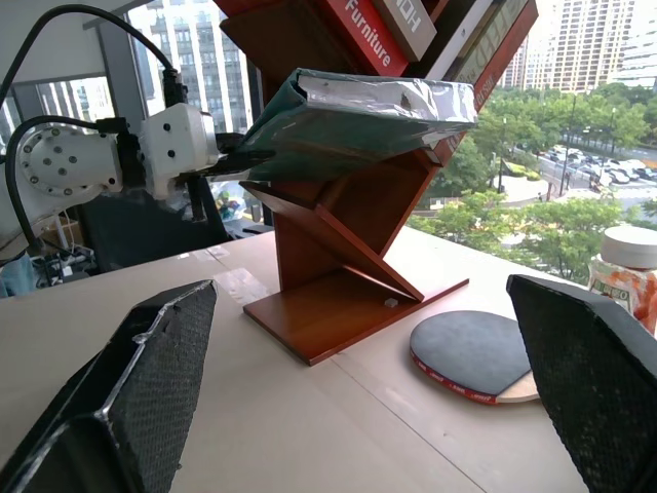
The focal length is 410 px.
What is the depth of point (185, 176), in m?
0.329
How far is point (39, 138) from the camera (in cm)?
30.3
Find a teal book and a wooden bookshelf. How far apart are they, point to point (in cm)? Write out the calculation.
Teal book: pixel (349, 123), depth ≈ 26.2 cm
Wooden bookshelf: pixel (339, 278), depth ≈ 60.1 cm
Gap across the image ≈ 12.8 cm
Depth gap = 60.1 - 26.2 = 33.9 cm
Total distance = √(gap across the image² + depth gap²) = √(12.8² + 33.9²) = 36.2 cm
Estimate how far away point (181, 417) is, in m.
0.077
